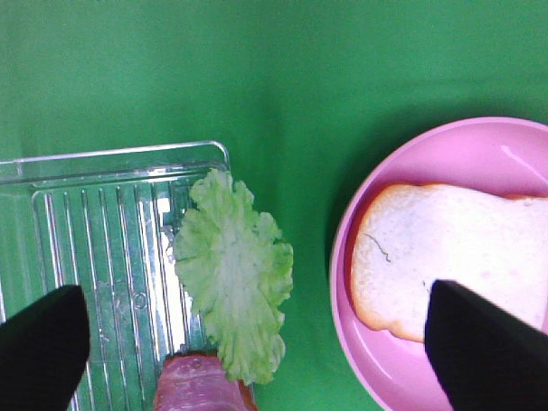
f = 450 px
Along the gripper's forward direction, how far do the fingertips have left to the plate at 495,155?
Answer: 184 millimetres.
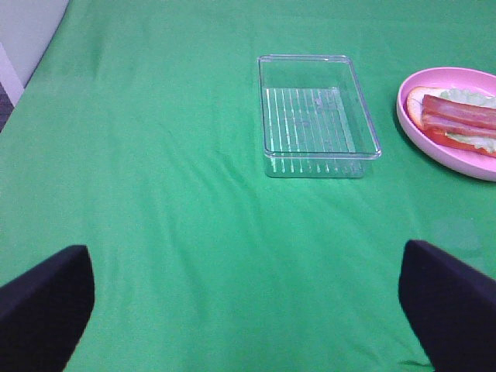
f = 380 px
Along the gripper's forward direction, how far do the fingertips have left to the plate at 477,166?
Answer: 321 millimetres.
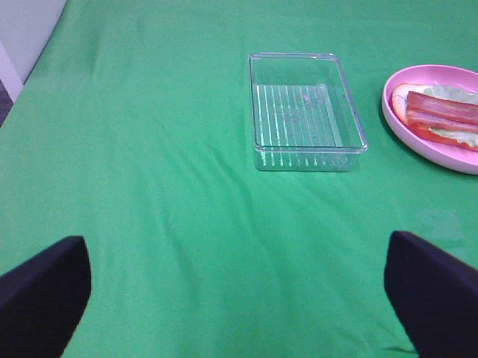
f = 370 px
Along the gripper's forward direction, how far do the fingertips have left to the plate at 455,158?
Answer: 322 millimetres.
